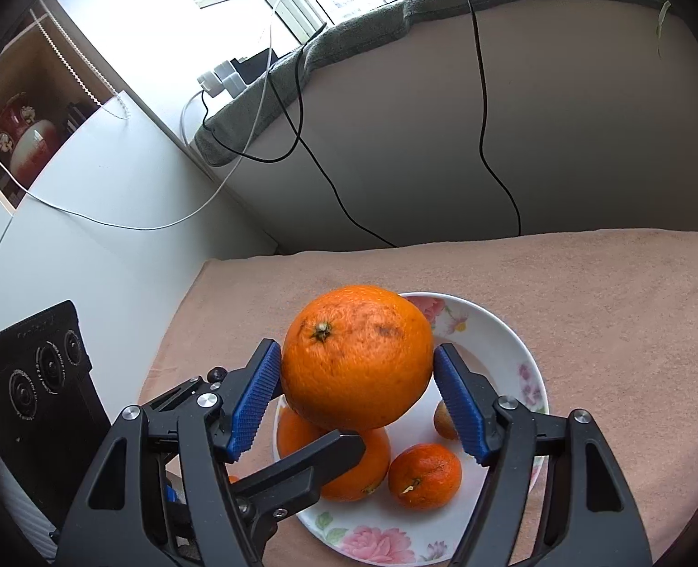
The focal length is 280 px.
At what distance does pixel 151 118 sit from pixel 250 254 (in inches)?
14.91

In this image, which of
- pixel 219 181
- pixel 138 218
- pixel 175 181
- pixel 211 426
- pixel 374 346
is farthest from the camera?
pixel 219 181

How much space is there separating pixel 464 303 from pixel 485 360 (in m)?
0.037

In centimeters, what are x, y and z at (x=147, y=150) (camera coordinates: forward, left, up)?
(37.4, 37.9, 24.4)

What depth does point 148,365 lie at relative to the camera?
0.394 m

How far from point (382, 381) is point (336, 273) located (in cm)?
19.8

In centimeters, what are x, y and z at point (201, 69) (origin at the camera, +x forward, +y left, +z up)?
(41.8, 33.3, 47.3)

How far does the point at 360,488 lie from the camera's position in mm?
116

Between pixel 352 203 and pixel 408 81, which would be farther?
pixel 352 203

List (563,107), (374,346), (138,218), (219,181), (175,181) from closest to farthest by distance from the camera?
(374,346) → (563,107) → (138,218) → (175,181) → (219,181)

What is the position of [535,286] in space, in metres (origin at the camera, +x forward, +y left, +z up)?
(0.167, -0.133, -0.003)

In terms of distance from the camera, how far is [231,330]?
1.098ft

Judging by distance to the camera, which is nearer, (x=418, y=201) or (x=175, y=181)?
(x=418, y=201)

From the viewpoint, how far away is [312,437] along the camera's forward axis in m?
0.129

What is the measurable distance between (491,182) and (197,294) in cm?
49.4

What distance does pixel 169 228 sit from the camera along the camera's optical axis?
0.435 m

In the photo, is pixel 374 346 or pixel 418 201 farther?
pixel 418 201

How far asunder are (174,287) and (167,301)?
31mm

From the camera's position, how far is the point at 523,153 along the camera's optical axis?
0.245 m

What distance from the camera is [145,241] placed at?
39.7cm

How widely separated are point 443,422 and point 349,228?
0.395m

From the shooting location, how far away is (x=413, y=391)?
0.328 feet

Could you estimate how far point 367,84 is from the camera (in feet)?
0.809
